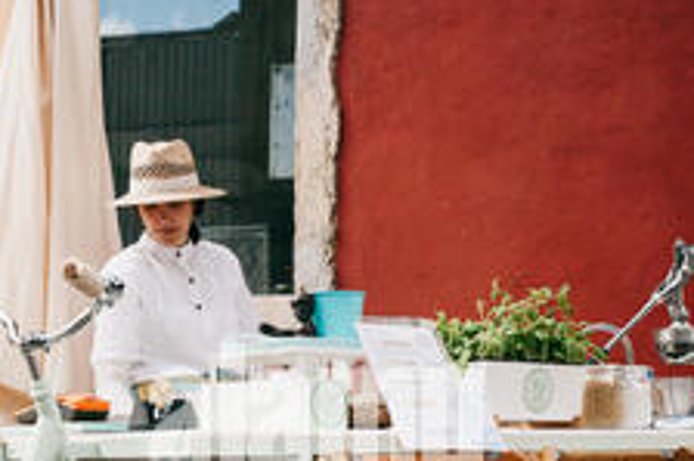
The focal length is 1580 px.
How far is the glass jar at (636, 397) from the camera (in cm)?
460.9
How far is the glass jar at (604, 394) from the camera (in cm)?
455.1
